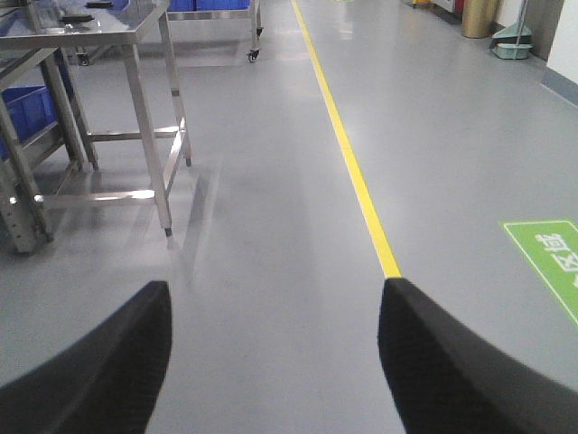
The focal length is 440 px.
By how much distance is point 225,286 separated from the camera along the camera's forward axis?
60.08 inches

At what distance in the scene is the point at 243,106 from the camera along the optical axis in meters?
2.892

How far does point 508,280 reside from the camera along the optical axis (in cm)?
149.9

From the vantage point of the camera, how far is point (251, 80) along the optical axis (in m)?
3.305

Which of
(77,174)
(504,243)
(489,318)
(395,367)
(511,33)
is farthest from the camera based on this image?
(511,33)

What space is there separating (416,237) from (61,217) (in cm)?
146.6

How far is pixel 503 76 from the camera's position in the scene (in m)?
3.221

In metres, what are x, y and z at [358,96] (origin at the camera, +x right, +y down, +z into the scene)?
(0.548, -0.676, 2.987)

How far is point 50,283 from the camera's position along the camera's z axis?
1573 mm

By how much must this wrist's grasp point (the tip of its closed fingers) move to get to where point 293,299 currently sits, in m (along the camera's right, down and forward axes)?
(0.052, 0.306, 1.339)

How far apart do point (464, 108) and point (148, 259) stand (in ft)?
6.930

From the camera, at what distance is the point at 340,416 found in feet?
3.674

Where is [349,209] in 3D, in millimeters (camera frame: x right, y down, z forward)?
(308, 51, 1881)

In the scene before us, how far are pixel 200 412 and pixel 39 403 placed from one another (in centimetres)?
120.7

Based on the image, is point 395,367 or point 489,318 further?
point 489,318

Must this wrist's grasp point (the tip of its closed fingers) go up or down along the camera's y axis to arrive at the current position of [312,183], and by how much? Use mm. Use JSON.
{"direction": "up", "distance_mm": 96}

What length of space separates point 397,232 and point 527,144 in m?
1.100

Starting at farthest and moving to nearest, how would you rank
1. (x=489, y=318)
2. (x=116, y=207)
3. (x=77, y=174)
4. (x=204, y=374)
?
(x=77, y=174), (x=116, y=207), (x=489, y=318), (x=204, y=374)

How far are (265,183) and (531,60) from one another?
269.9 cm

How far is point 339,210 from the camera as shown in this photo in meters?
1.877

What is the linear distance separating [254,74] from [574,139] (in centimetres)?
214.2

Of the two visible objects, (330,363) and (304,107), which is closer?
(330,363)

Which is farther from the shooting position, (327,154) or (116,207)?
(327,154)

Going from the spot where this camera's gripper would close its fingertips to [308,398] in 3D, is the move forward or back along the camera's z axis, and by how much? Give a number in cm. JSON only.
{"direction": "forward", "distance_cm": 104.4}

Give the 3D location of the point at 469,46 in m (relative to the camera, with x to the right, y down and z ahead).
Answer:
(1.663, -1.305, 3.884)

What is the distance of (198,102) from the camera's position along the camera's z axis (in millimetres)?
2984

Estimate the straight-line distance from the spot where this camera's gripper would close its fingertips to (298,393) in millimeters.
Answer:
1163
